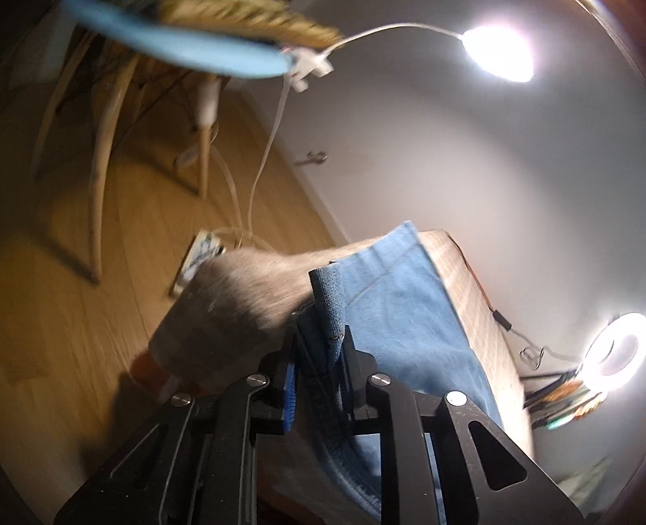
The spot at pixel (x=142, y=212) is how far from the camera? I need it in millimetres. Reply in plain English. The spot at pixel (x=142, y=212) has a depth from the camera of 433 mm.
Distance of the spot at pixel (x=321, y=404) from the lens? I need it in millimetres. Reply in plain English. Relative to the camera, the spot at pixel (x=321, y=404) sits at a depth of 101 mm.
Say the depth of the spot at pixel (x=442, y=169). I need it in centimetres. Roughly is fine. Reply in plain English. From where the picture was taken, the spot at pixel (x=442, y=169) is about 58 cm away.
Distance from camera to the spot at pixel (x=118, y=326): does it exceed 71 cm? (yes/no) No
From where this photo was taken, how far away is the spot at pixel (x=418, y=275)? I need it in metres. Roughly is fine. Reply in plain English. From the lens, the spot at pixel (x=418, y=275) is about 0.24 m away.
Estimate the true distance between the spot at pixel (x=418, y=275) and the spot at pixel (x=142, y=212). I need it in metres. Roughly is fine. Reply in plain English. Straight-line distance, the spot at pixel (x=418, y=275) to the spot at pixel (x=142, y=212): 0.54 m.
